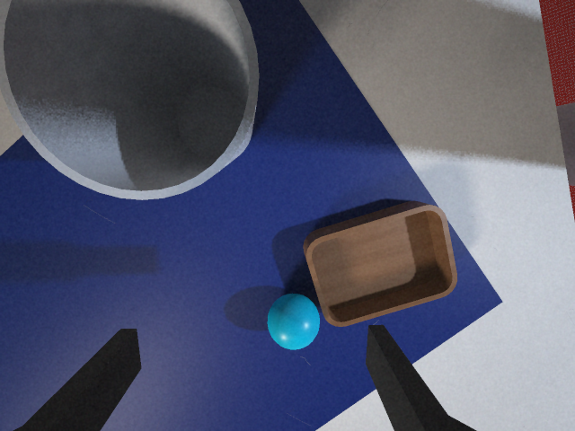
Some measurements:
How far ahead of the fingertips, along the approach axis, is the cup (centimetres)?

5 cm

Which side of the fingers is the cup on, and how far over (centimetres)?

6 cm to the left

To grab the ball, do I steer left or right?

right

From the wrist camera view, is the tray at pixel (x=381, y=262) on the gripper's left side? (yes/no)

no

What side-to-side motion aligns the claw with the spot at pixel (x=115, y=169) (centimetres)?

5 cm to the left

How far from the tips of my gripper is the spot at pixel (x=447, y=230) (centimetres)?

16 cm

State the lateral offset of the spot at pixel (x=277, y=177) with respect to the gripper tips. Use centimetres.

1 cm to the right

